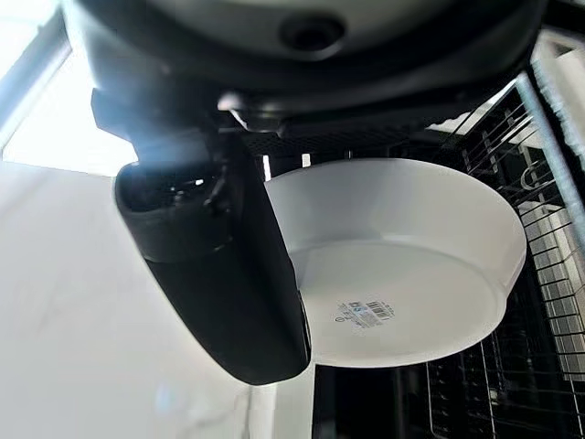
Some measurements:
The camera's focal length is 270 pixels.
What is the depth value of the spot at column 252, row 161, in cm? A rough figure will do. 7 cm
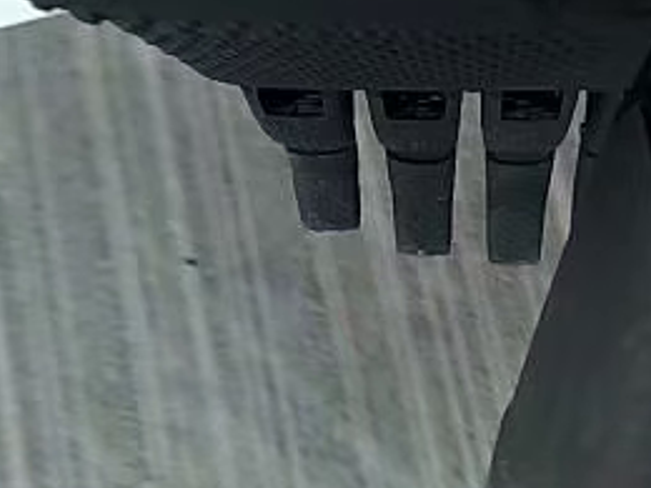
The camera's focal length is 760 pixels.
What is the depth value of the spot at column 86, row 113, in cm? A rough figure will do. 63 cm
